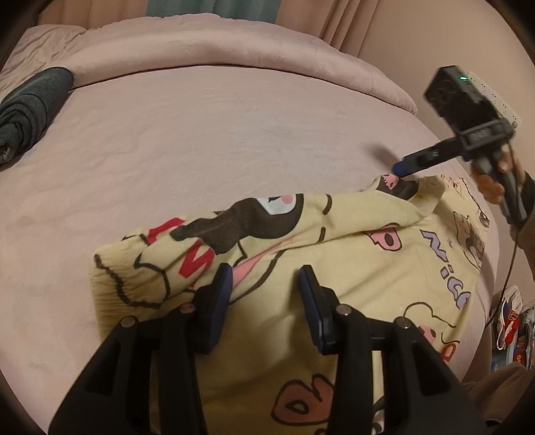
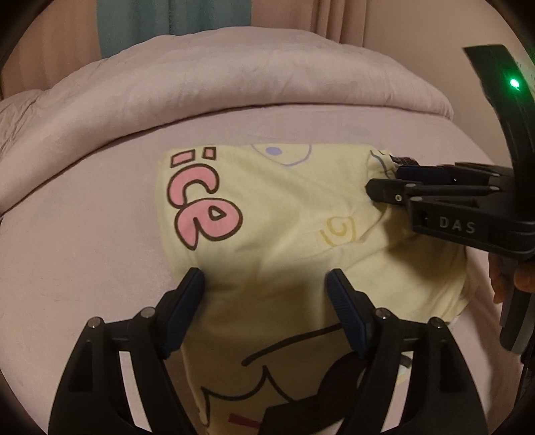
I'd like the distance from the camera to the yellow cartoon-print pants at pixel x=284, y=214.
about 14.0 centimetres
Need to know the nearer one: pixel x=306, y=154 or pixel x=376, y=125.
pixel x=306, y=154
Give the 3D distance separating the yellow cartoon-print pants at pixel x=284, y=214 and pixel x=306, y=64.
about 24.7 centimetres
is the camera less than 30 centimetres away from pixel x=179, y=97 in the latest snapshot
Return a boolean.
true
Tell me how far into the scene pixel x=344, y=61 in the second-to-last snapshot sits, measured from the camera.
about 41.8 centimetres
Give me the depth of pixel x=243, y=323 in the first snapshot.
about 10.8 centimetres
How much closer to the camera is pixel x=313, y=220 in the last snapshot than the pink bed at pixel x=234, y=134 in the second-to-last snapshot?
5.5 centimetres
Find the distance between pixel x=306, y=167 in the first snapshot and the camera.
about 19.0 centimetres
